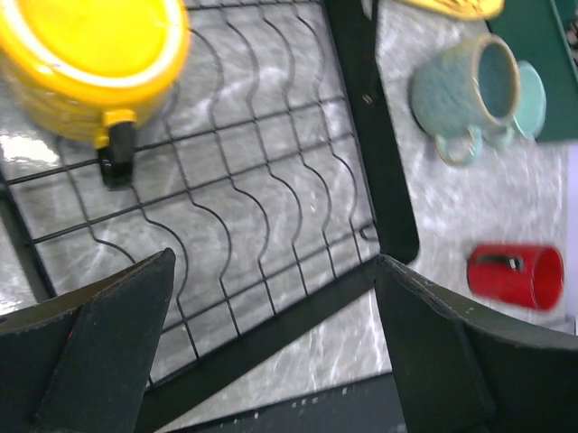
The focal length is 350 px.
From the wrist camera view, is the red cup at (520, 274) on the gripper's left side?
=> nope
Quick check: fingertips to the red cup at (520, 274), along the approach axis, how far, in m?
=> The forward distance from the fingertips along the tool axis to the red cup at (520, 274) is 0.141 m.
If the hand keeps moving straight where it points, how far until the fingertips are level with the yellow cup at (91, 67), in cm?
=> Looking down the gripper's axis, the fingertips are behind the yellow cup at (91, 67) by 6.2 cm.
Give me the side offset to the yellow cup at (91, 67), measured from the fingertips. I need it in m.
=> For the fingers to line up with the yellow cup at (91, 67), the hand should shift 0.078 m left.
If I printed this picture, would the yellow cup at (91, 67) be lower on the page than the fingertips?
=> Nope.
